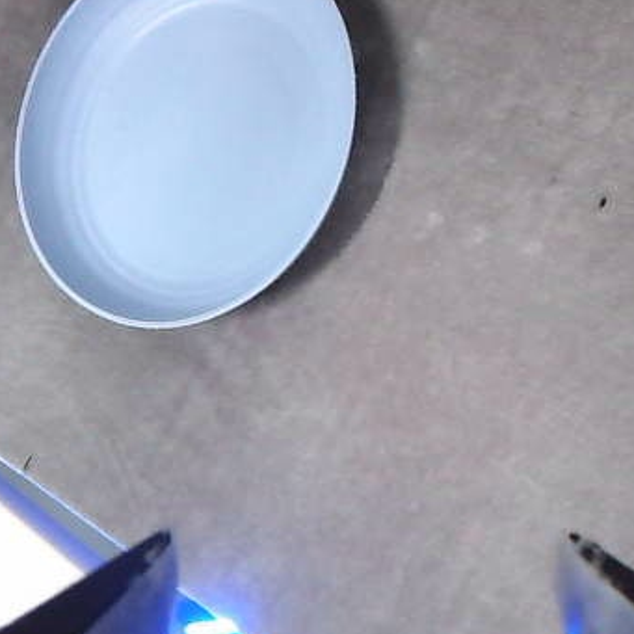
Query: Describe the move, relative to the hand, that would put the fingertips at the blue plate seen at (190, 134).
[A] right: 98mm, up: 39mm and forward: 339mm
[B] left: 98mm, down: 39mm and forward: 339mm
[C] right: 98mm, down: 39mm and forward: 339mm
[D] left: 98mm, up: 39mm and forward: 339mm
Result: [D]
